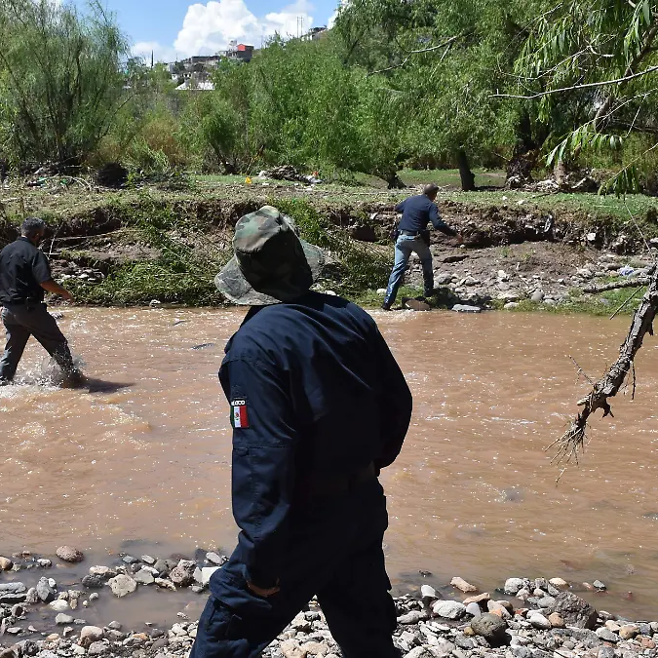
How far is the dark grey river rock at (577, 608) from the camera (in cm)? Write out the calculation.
Edges: (553, 597), (596, 623)
Physical size ≈ 23.5 cm
Size in pixels = √((596 - 553)² + (623 - 597)²) = 50 px
Focal length ≈ 950 px
Distance = focal length × physical size / size in pixels = 950 × 23.5 / 50 = 446.5 cm
